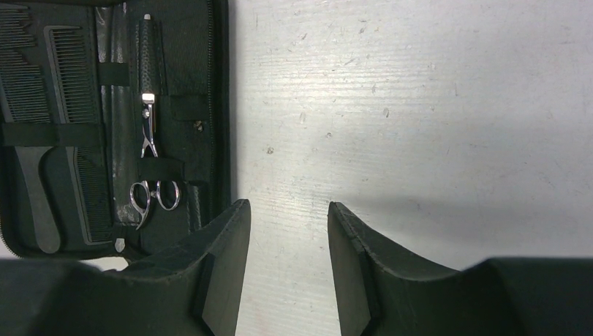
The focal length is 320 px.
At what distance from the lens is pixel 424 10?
0.175 metres

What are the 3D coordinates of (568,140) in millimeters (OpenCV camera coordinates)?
(138, -14, 160)

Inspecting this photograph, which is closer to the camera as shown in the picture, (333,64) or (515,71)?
(515,71)

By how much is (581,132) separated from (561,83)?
0.026 metres

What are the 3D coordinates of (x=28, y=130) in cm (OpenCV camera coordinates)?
(-21.9, -3.0, 25.4)

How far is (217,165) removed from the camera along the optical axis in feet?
0.736

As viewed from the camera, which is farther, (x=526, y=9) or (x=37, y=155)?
(x=37, y=155)

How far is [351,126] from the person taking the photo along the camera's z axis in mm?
199

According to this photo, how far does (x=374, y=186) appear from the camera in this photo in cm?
19.9

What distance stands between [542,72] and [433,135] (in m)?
0.060

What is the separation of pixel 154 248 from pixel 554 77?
0.294m

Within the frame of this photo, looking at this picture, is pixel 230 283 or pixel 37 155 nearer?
pixel 230 283

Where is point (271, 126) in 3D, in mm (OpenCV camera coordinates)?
(-17, -29, 219)

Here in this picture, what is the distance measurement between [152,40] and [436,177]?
21.8 cm

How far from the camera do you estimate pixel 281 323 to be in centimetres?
23.9

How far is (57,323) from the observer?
3.2 centimetres

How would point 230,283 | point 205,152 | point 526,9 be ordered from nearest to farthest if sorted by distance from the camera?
1. point 230,283
2. point 526,9
3. point 205,152

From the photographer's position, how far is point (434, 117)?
0.594 ft

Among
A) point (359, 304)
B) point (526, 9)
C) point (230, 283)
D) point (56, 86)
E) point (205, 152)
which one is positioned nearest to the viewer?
point (359, 304)

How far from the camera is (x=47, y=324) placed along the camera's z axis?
3.0cm

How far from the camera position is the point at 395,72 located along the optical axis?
0.185 metres

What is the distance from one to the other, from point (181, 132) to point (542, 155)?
226 mm

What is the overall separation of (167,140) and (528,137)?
23.4 centimetres
